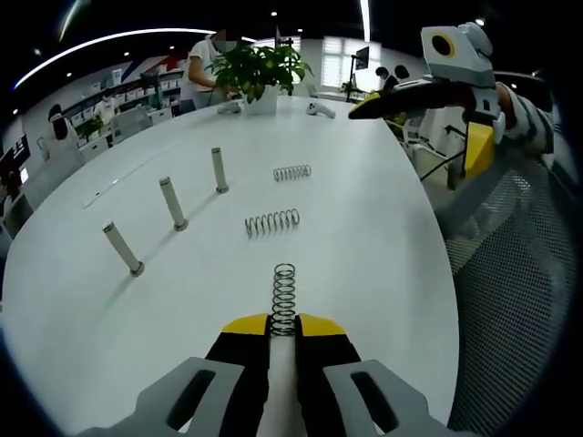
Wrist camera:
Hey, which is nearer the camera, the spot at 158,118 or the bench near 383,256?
the bench near 383,256
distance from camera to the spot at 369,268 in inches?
6.0 inches
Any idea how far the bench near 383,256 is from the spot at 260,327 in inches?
5.1 inches
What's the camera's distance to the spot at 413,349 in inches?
3.8 inches
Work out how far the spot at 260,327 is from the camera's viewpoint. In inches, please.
3.4 inches
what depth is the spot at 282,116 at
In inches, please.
25.4 inches
